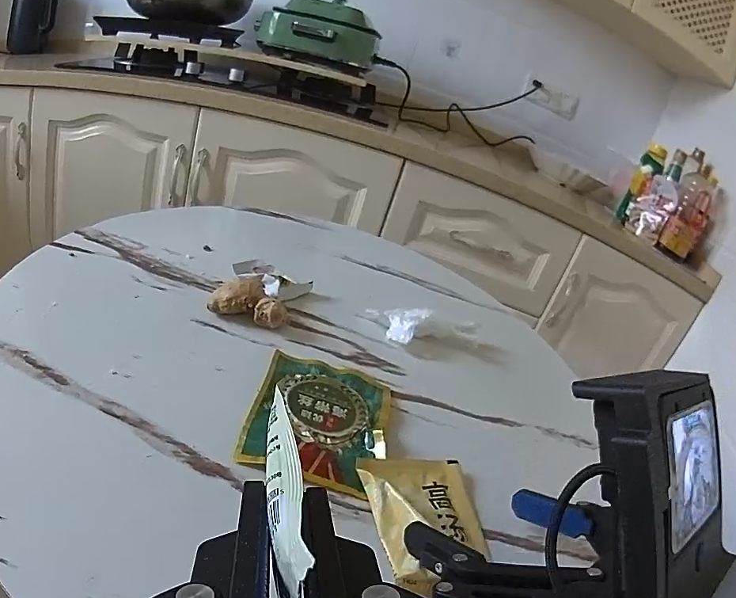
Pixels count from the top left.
Tell me the distance from the viewpoint to the surface at (308, 248). Answer in mm.

676 millimeters.

depth of the surface at (46, 516)
Answer in mm.

244 millimeters.

Depth to the surface at (83, 169), please. Answer in mm.

1002 millimeters.

What's the z-distance of the surface at (51, 229) from the camera? Answer in mm.

1070 millimeters.

What's the 3D distance the surface at (83, 169) to the surface at (574, 262)? Answer in mm.

1118 millimeters.

Is the surface at (582, 295) less than 2000 millimeters from the camera?

Yes.

Camera-to-surface at (574, 262) range? Answer in mm.

1090 millimeters.

What's the distance to the surface at (438, 74) from the camera position? Answer in mm.

1441 millimeters.

